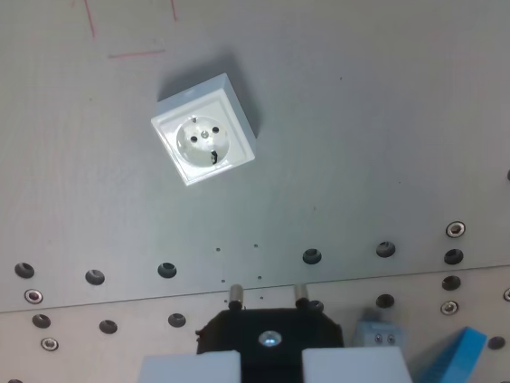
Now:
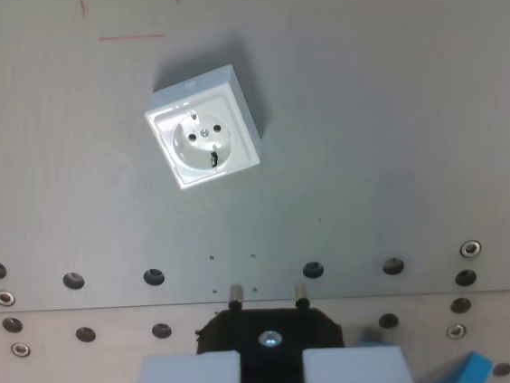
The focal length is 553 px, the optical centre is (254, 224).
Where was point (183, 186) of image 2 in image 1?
[187, 184]
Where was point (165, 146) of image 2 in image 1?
[170, 148]
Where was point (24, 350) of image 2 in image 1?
[53, 344]
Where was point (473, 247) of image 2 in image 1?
[458, 228]
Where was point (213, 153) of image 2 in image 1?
[213, 152]
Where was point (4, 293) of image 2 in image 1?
[32, 292]
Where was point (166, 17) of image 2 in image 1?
[166, 34]
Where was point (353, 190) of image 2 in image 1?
[343, 180]
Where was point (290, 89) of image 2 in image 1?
[280, 91]
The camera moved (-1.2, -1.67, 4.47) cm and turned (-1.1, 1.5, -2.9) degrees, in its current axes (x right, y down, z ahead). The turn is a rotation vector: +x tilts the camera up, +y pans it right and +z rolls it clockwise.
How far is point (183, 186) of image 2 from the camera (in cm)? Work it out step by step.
Same point in image 1: (187, 184)
Lens distortion: small
Without the rotation = (187, 184) rotated by (1.1, -1.5, 2.9) degrees = (175, 169)
Parallax in y = 169 - 186 = -17 px
Pixels from centre = 169 - 224 = -55 px
Depth = (focal length * move down - pixels from centre * move ahead) / parallax = (553 * (-1.67) - (-55) * 4.47) / (-17) = (-923.51 - (-245.85)) / (-17) = -677.66 / (-17) = 39.9 cm
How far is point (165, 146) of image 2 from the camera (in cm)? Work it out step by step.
Same point in image 1: (170, 148)
Lens distortion: small
Without the rotation = (170, 148) rotated by (1.1, -1.5, 2.9) degrees = (159, 132)
Parallax in y = 132 - 146 = -14 px
Pixels from centre = 132 - 224 = -92 px
Depth = (focal length * move down - pixels from centre * move ahead) / parallax = (553 * (-1.67) - (-92) * 4.47) / (-14) = (-923.51 - (-411.24)) / (-14) = -512.27 / (-14) = 36.6 cm
